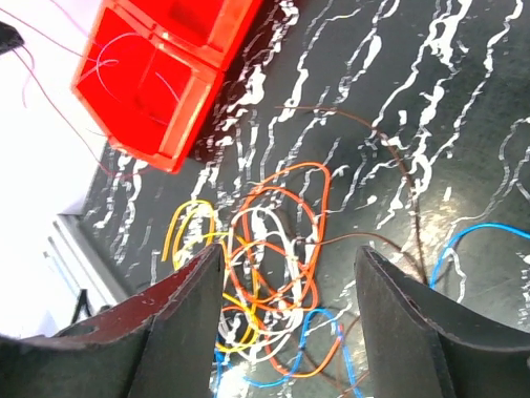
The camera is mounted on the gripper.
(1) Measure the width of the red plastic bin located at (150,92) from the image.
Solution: 12.0 cm
